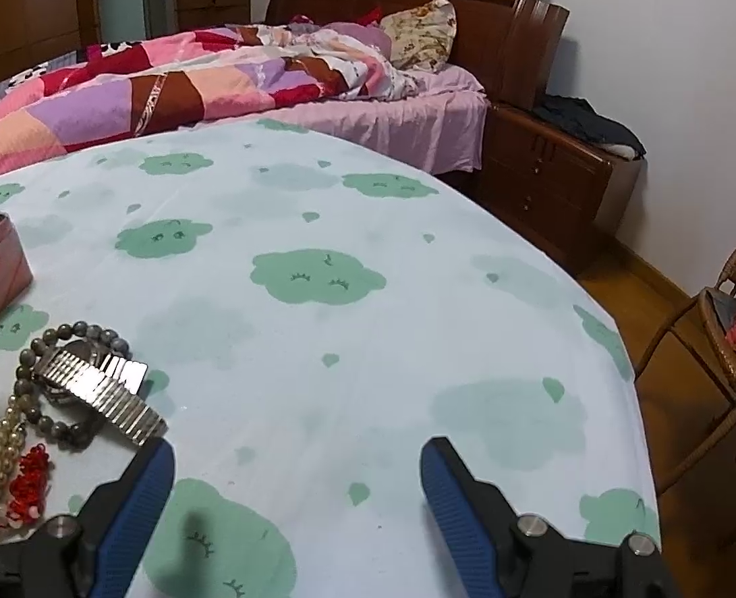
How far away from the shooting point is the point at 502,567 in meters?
0.07

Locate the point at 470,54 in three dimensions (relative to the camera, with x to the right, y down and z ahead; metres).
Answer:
(0.459, -0.993, 1.445)

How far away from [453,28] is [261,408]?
5.801 ft

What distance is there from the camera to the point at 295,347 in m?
0.18

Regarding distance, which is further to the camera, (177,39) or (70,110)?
(177,39)

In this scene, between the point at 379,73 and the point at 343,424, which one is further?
the point at 379,73

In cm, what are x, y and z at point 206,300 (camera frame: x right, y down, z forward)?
(-8.0, 0.0, 19.7)

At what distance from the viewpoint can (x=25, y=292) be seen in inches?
7.37

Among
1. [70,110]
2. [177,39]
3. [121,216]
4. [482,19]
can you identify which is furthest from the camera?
[482,19]

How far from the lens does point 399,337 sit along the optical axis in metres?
0.19

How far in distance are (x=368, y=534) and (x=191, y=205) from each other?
241mm

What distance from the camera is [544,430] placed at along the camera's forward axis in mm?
149

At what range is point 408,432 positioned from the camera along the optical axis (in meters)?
0.15

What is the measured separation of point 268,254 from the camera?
8.99 inches

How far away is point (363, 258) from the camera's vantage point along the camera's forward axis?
0.23 metres

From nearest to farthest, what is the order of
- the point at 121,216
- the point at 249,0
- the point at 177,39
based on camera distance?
the point at 121,216, the point at 177,39, the point at 249,0

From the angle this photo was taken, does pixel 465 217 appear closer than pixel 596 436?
No

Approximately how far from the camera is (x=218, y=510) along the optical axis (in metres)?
0.12

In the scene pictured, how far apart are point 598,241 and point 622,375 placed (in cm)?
142.3

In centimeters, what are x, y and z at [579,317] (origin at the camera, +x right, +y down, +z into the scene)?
(11.9, 0.8, 21.0)

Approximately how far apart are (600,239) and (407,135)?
80.7cm

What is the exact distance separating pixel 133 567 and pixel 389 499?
0.09 metres

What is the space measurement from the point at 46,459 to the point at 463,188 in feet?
5.37
